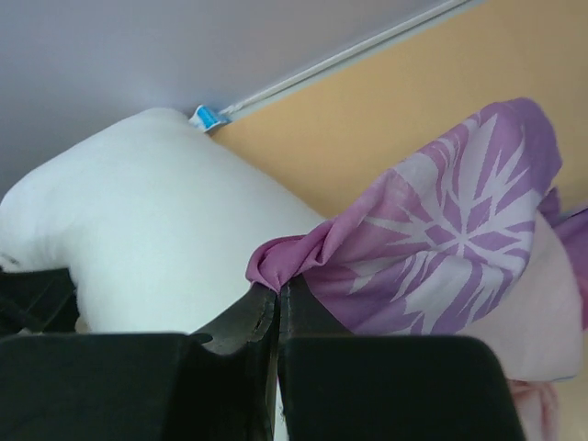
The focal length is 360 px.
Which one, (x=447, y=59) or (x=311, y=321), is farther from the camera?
(x=447, y=59)

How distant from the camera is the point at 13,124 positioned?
23.49 inches

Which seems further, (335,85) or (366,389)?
(335,85)

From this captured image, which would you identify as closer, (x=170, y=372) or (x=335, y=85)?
(x=170, y=372)

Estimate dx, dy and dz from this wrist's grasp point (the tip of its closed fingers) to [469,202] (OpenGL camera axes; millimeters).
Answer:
(89, 29, -26)

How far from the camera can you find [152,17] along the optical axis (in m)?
0.458

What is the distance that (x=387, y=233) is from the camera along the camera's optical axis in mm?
156

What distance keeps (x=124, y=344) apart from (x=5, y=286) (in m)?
0.424

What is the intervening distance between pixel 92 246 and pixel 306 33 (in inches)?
15.86

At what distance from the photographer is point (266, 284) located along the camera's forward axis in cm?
11.4

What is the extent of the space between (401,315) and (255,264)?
7.4 cm

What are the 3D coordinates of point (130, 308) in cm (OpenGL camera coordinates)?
(-16.0, -8.3, -35.1)

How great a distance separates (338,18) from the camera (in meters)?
0.506

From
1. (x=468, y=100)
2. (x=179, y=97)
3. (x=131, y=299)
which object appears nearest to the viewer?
(x=131, y=299)

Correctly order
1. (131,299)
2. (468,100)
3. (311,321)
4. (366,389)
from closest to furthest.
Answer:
(366,389) → (311,321) → (131,299) → (468,100)

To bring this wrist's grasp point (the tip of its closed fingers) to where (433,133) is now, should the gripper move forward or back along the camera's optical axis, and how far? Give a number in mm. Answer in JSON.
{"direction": "forward", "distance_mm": 325}

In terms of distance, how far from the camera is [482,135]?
17.6 centimetres

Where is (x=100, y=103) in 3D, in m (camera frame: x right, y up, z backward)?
(-0.317, 0.194, -0.584)

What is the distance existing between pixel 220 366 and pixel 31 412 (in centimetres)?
2.0

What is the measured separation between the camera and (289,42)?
532mm

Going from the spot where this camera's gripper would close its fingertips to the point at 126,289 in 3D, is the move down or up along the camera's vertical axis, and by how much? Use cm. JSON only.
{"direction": "down", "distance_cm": 4.7}

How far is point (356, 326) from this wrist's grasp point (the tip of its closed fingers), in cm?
4.0

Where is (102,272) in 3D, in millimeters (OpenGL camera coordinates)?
(-202, -51, -376)

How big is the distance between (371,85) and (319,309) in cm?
50.3

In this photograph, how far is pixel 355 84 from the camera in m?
0.545

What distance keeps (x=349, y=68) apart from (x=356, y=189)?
0.200 meters

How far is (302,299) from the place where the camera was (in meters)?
0.101
